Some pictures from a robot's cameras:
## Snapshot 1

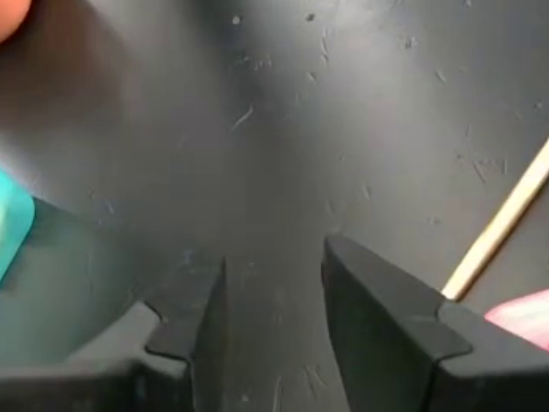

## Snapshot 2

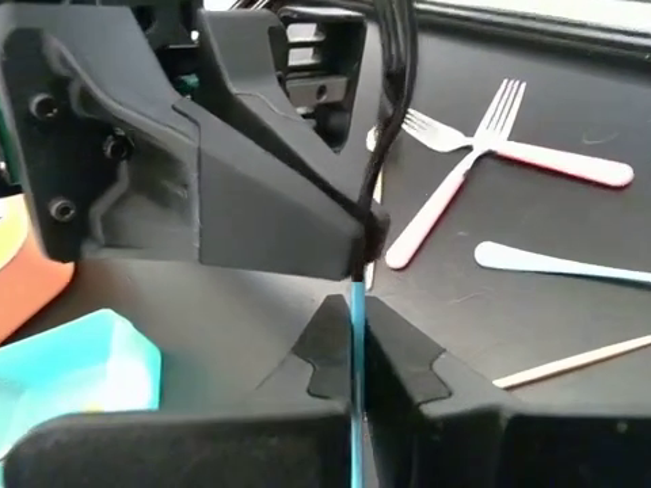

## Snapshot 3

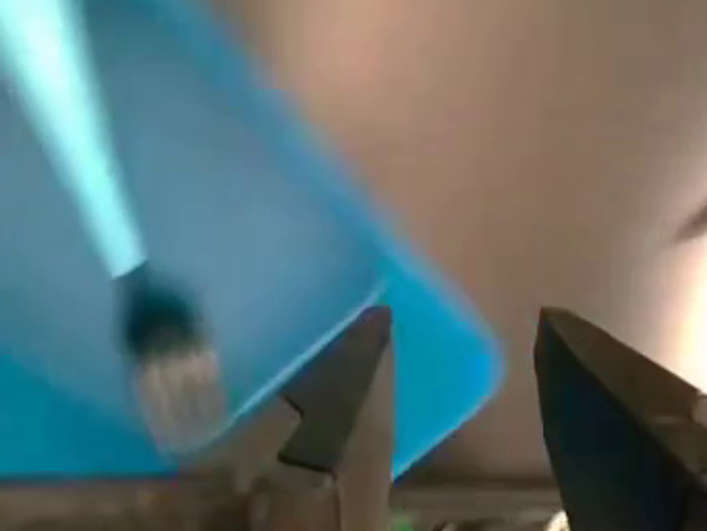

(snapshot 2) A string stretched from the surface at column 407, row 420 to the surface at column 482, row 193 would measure 32.0 cm.
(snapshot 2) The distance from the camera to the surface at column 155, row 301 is 43.7 cm.
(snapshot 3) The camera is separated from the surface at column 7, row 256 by 21.0 cm.
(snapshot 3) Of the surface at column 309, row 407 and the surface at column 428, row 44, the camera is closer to the surface at column 309, row 407.
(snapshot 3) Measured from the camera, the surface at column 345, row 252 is 24.3 cm away.
